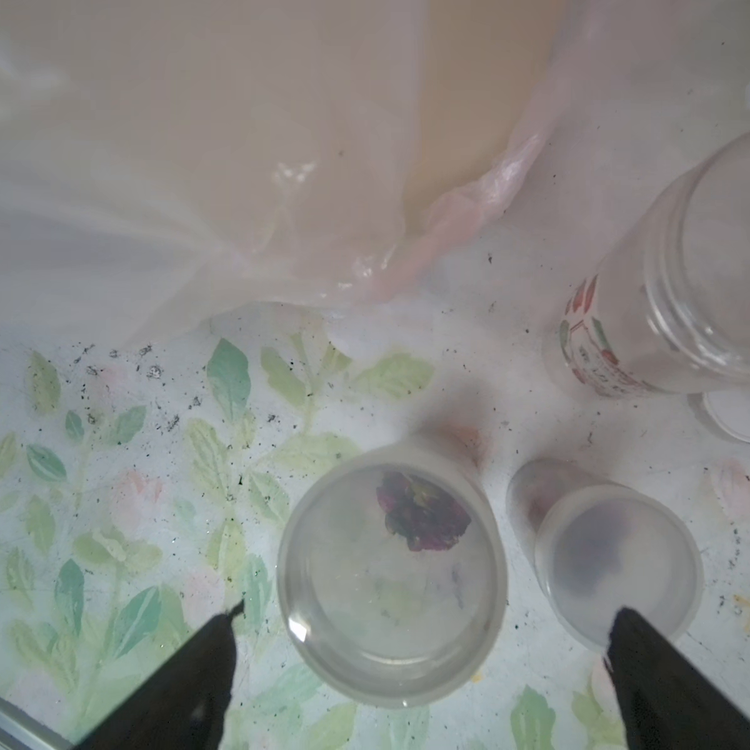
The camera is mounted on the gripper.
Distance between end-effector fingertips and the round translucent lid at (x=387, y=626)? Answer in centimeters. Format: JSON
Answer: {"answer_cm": 1}
